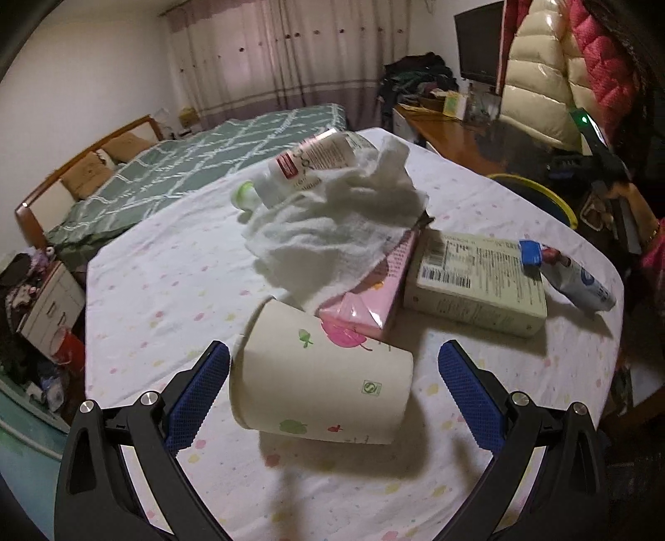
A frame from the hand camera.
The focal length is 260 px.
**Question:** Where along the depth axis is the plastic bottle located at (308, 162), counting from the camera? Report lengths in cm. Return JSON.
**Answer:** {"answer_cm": 18.2}

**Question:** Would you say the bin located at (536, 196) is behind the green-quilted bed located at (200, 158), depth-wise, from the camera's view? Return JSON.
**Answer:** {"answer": false}

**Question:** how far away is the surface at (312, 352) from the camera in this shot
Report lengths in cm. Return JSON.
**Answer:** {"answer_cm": 11.2}

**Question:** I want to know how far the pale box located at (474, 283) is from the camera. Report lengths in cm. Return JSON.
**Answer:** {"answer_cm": 16.5}

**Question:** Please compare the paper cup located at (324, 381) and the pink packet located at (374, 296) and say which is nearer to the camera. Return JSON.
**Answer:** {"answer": "paper cup"}

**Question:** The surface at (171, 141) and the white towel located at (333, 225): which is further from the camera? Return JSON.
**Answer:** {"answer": "surface at (171, 141)"}

